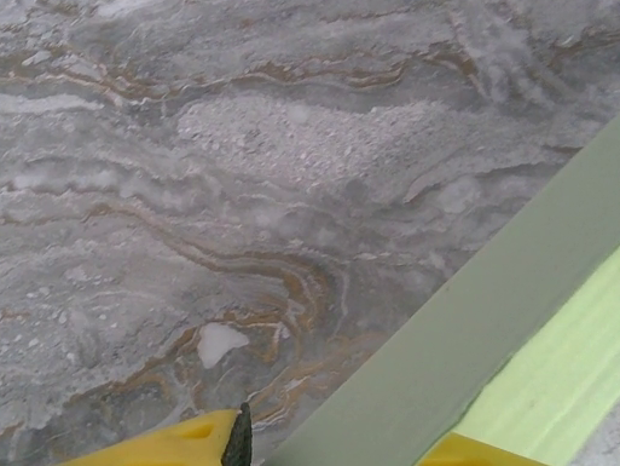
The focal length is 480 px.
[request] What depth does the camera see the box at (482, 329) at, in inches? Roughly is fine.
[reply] 3 inches.
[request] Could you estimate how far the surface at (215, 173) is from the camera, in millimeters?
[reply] 240 millimeters.
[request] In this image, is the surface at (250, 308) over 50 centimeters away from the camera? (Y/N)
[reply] N.
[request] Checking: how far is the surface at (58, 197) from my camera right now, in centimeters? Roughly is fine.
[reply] 23 centimeters.
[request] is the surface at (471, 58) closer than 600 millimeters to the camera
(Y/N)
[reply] Y.
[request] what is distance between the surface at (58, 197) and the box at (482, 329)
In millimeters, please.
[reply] 218 millimeters.
